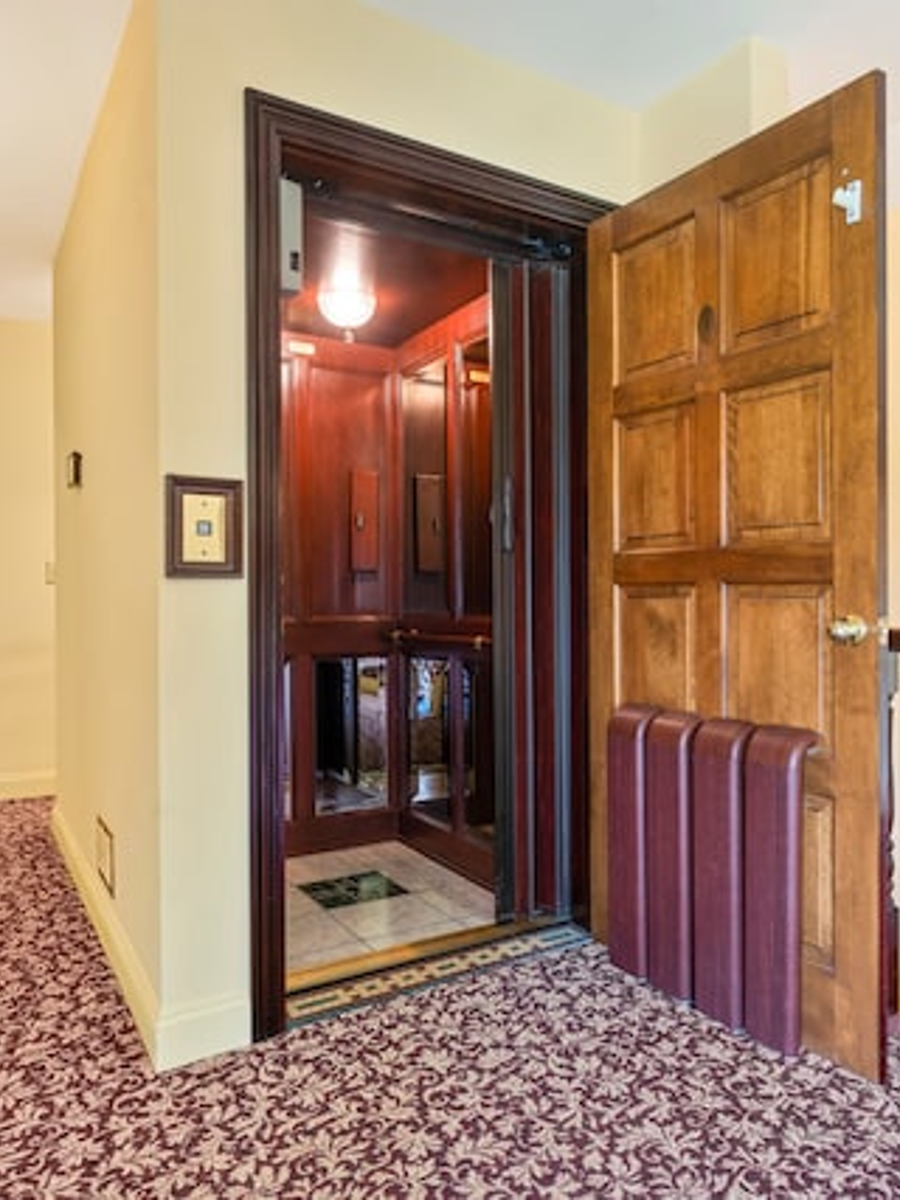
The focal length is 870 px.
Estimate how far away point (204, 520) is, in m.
1.93
